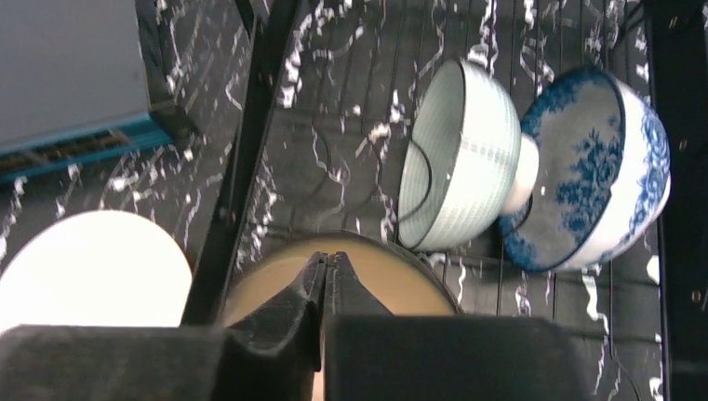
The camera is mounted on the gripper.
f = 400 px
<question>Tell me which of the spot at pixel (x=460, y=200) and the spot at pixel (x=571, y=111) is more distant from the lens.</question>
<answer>spot at pixel (x=571, y=111)</answer>
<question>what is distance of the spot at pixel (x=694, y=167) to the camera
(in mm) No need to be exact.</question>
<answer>247</answer>
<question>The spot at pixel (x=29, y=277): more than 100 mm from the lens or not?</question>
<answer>Yes.</answer>
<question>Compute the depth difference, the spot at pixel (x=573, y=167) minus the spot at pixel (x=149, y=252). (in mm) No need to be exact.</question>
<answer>35</answer>
